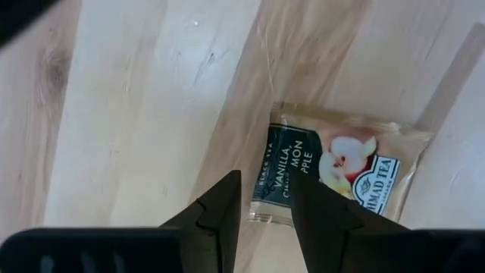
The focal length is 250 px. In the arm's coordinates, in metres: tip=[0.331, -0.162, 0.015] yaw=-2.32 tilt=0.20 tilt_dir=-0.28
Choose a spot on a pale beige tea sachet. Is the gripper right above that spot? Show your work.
Pale beige tea sachet: at (342, 164)
Where the gripper would land: (267, 168)
Gap right in the picture ≈ 0.038 m
Gap up in the picture ≈ 0.004 m
Picture right, in the arm's axes = (cos(yaw), sin(yaw)) = (cos(-2.32), sin(-2.32)) = (-0.681, -0.732)
Picture up, in the arm's axes = (-sin(yaw), cos(yaw)) = (0.732, -0.681)
Move = gap right × picture right + gap up × picture up = 0.038 × (-0.681, -0.732) + 0.004 × (0.732, -0.681) = (-0.023, -0.031) m
Target = tip + move = (0.331, -0.162) + (-0.023, -0.031) = (0.308, -0.193) m
Length of the move = √((-0.023)² + (-0.031)²) = 0.039 m
Lined up (within 0.02 m)? 0.039 ≥ 0.02, so no
